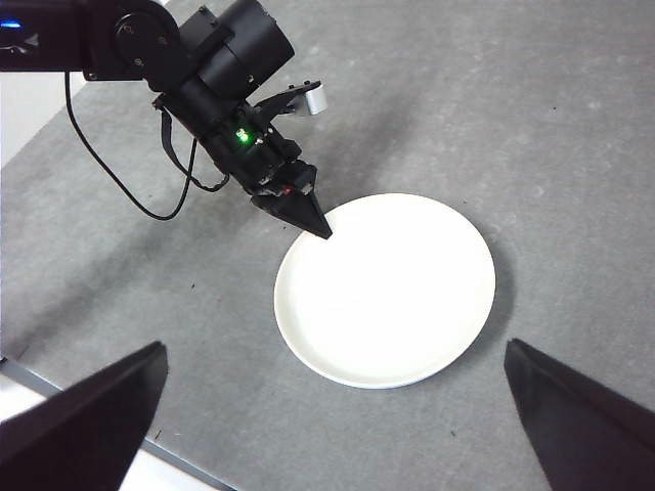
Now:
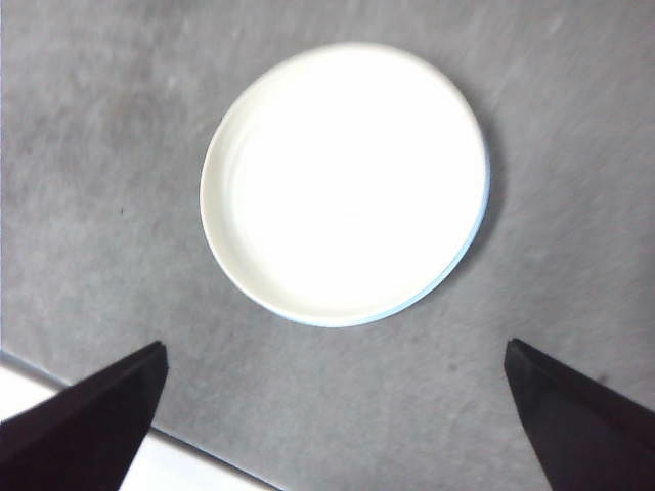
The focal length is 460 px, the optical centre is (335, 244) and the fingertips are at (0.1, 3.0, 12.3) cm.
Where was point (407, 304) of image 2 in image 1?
[422, 377]
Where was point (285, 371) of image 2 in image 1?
[315, 427]
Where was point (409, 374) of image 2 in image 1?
[418, 437]
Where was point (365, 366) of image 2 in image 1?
[383, 428]
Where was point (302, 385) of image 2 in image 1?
[328, 439]
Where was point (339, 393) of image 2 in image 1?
[359, 448]
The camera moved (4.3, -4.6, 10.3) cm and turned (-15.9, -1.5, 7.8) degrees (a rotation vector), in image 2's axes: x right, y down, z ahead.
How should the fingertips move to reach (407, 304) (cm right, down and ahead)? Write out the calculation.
In image 1: (422, 377)
Lens distortion: small
Corrected for the turn = (422, 377) rotated by (15.9, 1.5, -7.8) degrees = (439, 233)
Shift in y = 233 - 304 = -71 px
Pixels from centre = 233 - 244 = -11 px
Depth = (focal length * move down - pixels from centre * move ahead) / shift = (460 * (-4.6) - (-11) * 10.3) / (-71) = (-2116 - (-113.3)) / (-71) = -2002.7 / (-71) = 28.2 cm
Right of the camera = (x - centre x) * depth / focal length = (407 - 335) * 28.2 / 460 = 4.4 cm
Down from the camera = (y - centre y) * depth / focal length = (304 - 244) * 28.2 / 460 = 3.7 cm
Offset = (right, down, depth) - fingertips = (4.4, 3.7, 28.2) - (0.1, 3.0, 12.3) = (4.3, 0.7, 15.9) cm
Between the fingers? no
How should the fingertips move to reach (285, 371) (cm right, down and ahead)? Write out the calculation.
In image 1: (315, 427)
Lens distortion: small
Corrected for the turn = (315, 427) rotated by (15.9, 1.5, -7.8) degrees = (343, 291)
Shift in y = 291 - 371 = -80 px
Pixels from centre = 291 - 244 = 47 px
Depth = (focal length * move down - pixels from centre * move ahead) / shift = (460 * (-4.6) - 47 * 10.3) / (-80) = (-2116 - 484.1) / (-80) = -2600.1 / (-80) = 32.5 cm
Right of the camera = (x - centre x) * depth / focal length = (285 - 335) * 32.5 / 460 = -3.5 cm
Down from the camera = (y - centre y) * depth / focal length = (371 - 244) * 32.5 / 460 = 9.0 cm
Offset = (right, down, depth) - fingertips = (-3.5, 9.0, 32.5) - (0.1, 3.0, 12.3) = (-3.6, 6.0, 20.2) cm
Between the fingers? no
